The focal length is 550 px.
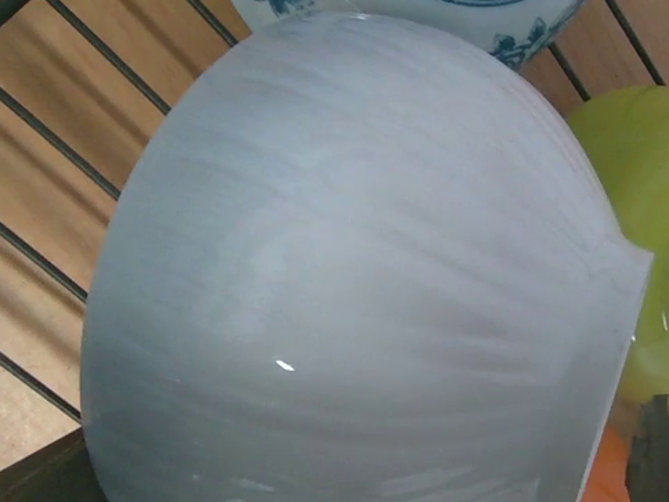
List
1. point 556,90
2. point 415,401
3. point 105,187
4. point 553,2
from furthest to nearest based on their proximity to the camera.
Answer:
point 556,90 > point 105,187 > point 553,2 > point 415,401

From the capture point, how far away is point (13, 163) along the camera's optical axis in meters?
0.165

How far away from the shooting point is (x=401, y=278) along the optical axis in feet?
0.240

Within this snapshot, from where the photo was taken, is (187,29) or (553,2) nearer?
(553,2)

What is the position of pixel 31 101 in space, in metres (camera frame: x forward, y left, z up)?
(0.163, 0.088, 0.043)

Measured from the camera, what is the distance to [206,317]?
0.073m

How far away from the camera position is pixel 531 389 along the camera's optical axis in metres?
0.078

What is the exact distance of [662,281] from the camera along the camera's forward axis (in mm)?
141

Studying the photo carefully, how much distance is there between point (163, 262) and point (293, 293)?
19 mm

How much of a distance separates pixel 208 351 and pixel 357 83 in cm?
4.3

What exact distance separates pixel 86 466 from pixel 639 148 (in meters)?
0.153

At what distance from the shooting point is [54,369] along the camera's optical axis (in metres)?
0.176

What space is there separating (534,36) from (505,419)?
0.336ft

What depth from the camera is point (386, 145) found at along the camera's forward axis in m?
0.076

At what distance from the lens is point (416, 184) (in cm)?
7.6

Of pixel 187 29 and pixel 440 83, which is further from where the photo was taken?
pixel 187 29

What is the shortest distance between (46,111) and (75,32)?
24 mm

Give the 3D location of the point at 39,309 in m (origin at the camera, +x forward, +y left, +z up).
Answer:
(0.173, 0.091, -0.018)

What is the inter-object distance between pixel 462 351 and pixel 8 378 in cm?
15.6

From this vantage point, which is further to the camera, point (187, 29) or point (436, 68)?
point (187, 29)

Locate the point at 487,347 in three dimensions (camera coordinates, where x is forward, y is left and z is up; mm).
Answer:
(76, -22, -14)

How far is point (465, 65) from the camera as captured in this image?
85 millimetres

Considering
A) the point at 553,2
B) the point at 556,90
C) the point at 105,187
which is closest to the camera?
the point at 553,2
